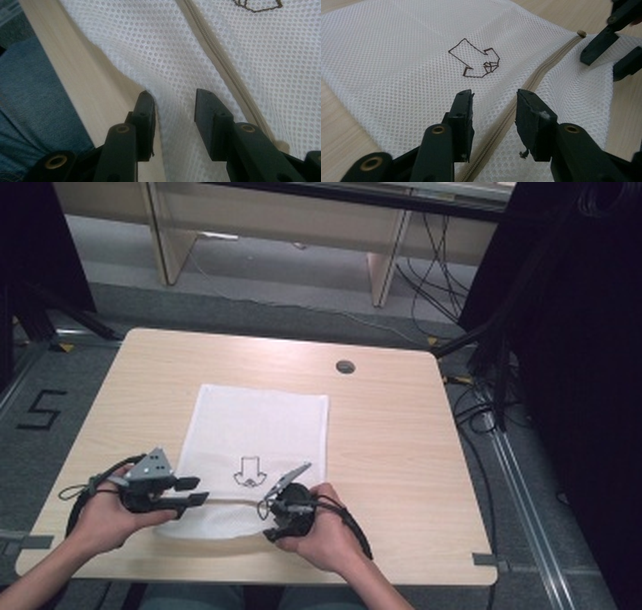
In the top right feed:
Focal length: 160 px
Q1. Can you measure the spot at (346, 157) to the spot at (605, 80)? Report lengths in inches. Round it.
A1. 10 in

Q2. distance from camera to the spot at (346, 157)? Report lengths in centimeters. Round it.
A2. 14 cm

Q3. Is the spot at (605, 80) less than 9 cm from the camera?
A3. no

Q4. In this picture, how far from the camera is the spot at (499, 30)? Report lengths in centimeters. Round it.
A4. 25 cm

